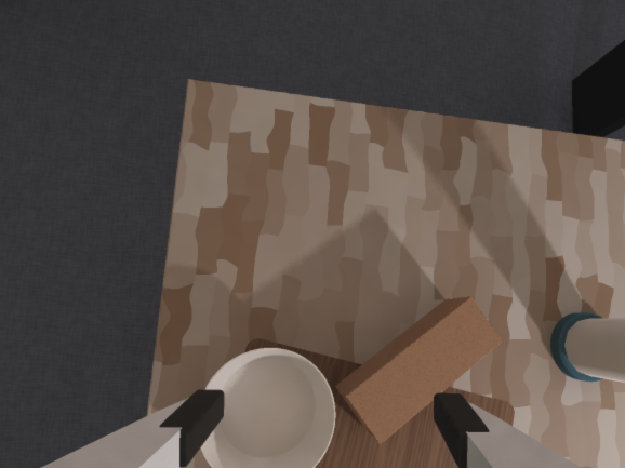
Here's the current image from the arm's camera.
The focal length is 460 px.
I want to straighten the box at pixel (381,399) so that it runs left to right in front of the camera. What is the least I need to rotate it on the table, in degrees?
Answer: approximately 35°
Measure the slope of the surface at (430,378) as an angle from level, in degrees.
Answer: approximately 0°
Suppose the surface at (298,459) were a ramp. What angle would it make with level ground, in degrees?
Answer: approximately 76°
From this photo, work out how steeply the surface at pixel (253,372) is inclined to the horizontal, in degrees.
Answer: approximately 0°
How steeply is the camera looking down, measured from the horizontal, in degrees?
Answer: approximately 78°
